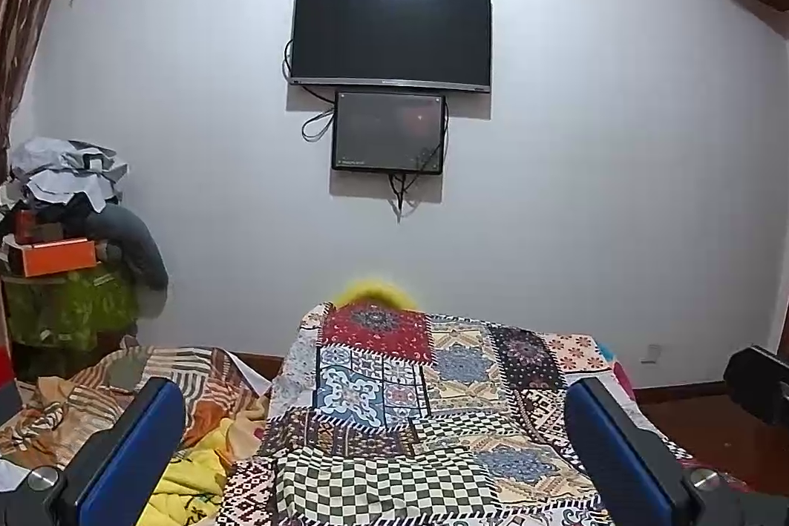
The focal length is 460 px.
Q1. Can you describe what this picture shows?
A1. A gripper's open jaws face a room with a patchwork-patterned cover, rumpled cloths, a cluttered pile on the left and two dark screens on a pale wall.

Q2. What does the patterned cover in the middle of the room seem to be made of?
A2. It seems to be made of fabric.

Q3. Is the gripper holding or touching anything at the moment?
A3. No, nothing visible

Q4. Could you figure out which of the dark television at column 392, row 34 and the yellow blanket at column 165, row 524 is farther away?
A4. The more distant is the dark television.

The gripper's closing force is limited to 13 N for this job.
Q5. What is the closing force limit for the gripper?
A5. 13 N

